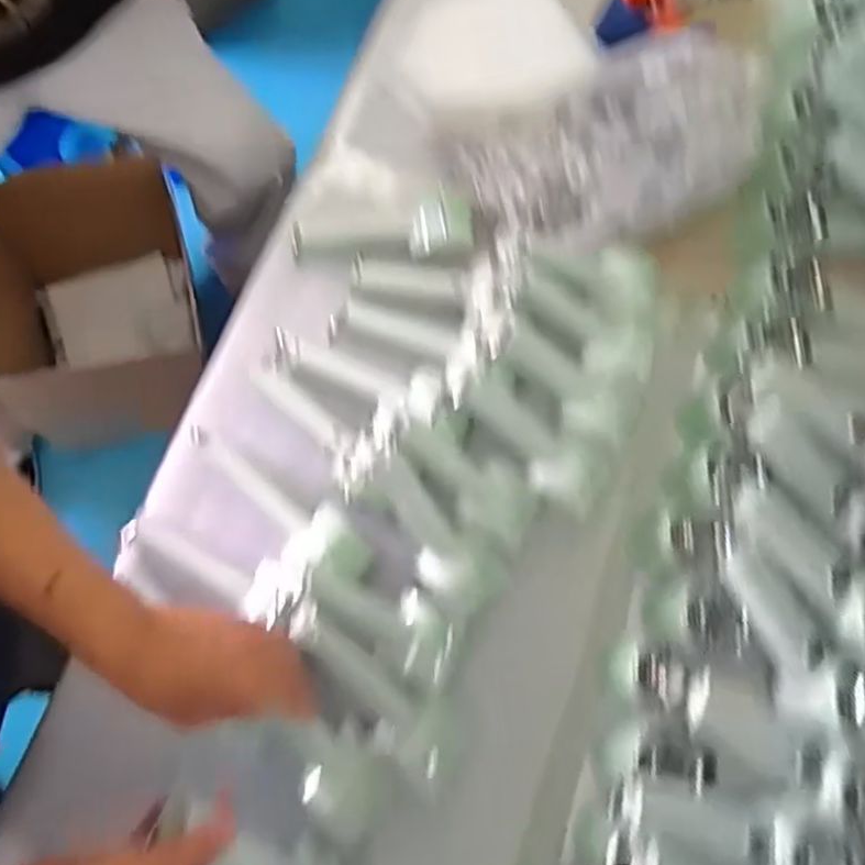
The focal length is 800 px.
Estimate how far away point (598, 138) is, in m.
0.736
